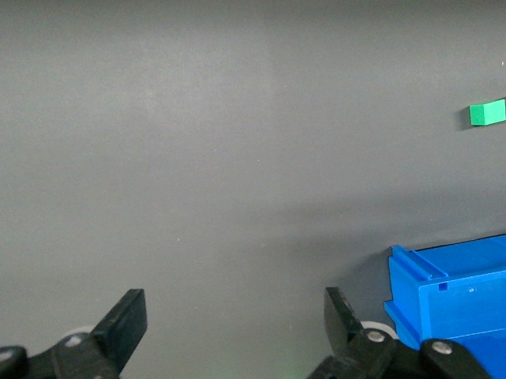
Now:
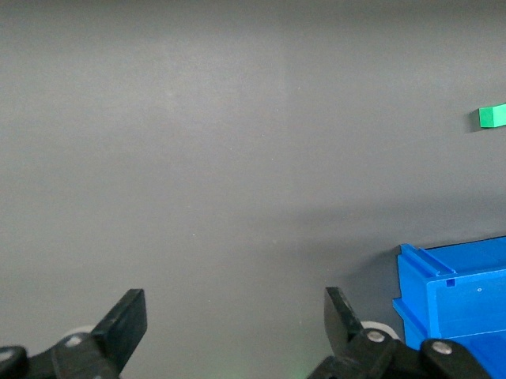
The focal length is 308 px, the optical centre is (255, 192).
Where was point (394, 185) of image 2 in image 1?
[384, 185]
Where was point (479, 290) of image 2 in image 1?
[471, 290]
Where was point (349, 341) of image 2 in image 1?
on the gripper
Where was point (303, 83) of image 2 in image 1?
[289, 81]
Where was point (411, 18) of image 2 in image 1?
[400, 13]
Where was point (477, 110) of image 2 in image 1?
[467, 107]
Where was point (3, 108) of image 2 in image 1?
out of view
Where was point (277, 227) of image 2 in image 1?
[265, 231]
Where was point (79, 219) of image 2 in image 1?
[57, 225]
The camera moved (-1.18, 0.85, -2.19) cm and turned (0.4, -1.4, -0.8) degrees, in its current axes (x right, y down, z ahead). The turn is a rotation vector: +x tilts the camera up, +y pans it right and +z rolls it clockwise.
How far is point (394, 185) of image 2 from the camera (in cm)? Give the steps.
In image 1: (384, 185)
Lens distortion: small
With the camera's turn undone = (384, 185) rotated by (-0.4, 1.4, 0.8) degrees = (393, 189)
Shift in y = 189 − 185 = 4 px, too small to triangulate
Depth by eye ≈ 57.9 cm
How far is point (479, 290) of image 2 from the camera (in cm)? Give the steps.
In image 1: (471, 290)
Lens distortion: small
With the camera's turn undone = (471, 290) rotated by (-0.4, 1.4, 0.8) degrees = (482, 297)
Shift in y = 297 − 290 = 7 px, too small to triangulate
Depth by eye ≈ 61.1 cm
